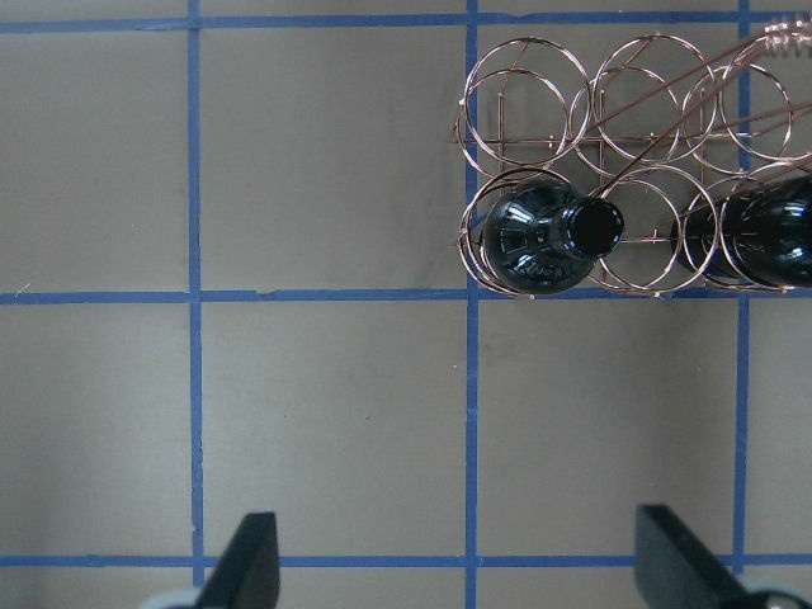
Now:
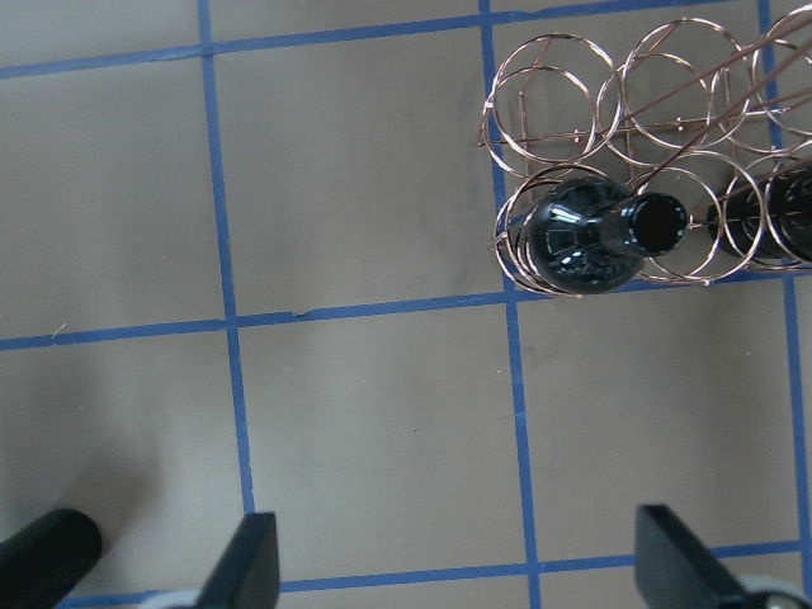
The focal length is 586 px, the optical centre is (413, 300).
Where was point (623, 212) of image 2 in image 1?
[564, 214]
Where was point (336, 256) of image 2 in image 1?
[305, 240]
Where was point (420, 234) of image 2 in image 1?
[389, 224]
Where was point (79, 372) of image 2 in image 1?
[39, 332]
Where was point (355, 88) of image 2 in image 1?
[338, 75]
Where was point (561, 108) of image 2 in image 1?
[538, 113]
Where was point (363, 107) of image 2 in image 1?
[344, 94]
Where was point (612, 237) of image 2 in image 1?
[558, 239]
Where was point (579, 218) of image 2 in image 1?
[530, 218]
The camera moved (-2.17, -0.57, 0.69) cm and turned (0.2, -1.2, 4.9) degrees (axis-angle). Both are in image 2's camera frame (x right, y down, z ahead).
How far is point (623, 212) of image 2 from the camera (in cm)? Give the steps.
Same point in image 1: (564, 214)
Lens distortion: small
Corrected for the turn = (564, 214) rotated by (-0.2, 1.2, -4.9) degrees = (569, 202)
Shift in x = 569 - 623 = -54 px
Pixels from centre = 569 - 413 = 156 px
Depth = (focal length * move right - pixels from centre * move ahead) / shift = (586 * (-2.17) - 156 * 0.69) / (-54) = (-1271.62 - 107.64) / (-54) = -1379.26 / (-54) = 25.5 cm
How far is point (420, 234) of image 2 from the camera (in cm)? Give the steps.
Same point in image 1: (389, 224)
Lens distortion: small
Corrected for the turn = (389, 224) rotated by (-0.2, 1.2, -4.9) degrees = (395, 228)
Shift in x = 395 - 420 = -25 px
Pixels from centre = 395 - 413 = -18 px
Depth = (focal length * move right - pixels from centre * move ahead) / shift = (586 * (-2.17) - (-18) * 0.69) / (-25) = (-1271.62 - (-12.42)) / (-25) = -1259.2 / (-25) = 50.4 cm
